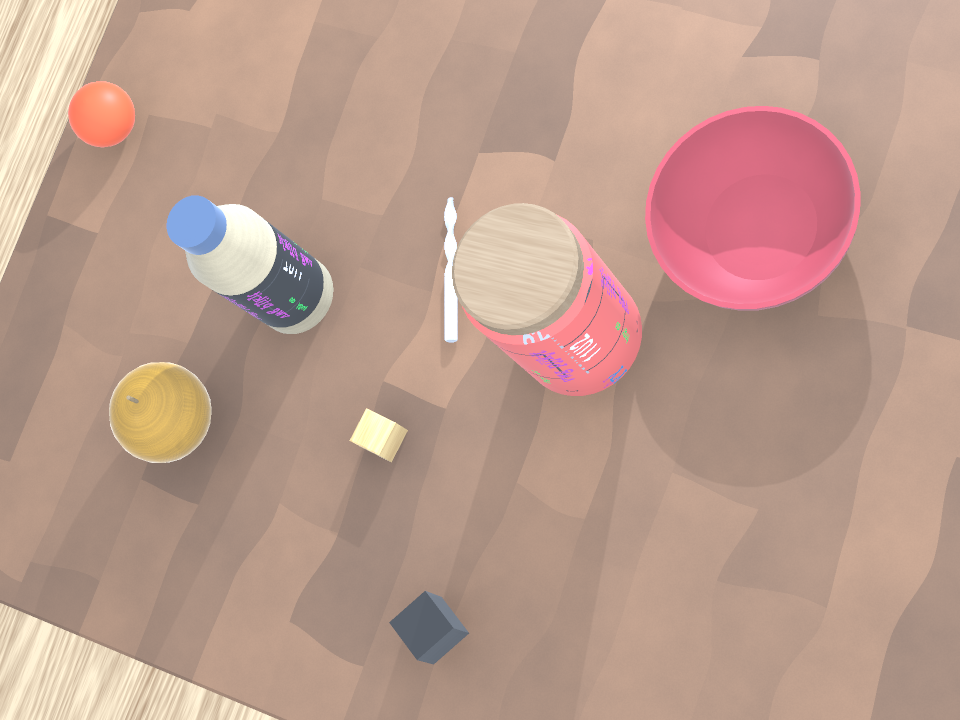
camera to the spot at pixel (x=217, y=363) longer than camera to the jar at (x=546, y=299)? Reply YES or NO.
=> YES.
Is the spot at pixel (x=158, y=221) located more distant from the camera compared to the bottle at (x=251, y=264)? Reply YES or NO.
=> YES.
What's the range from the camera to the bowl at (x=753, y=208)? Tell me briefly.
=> Around 93.8 cm.
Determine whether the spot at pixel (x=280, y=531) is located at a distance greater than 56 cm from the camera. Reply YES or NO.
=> YES.
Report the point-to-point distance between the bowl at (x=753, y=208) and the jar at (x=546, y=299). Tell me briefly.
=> Approximately 18.0 cm.
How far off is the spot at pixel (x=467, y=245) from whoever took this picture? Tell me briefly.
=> It's roughly 84.2 cm from the lens.
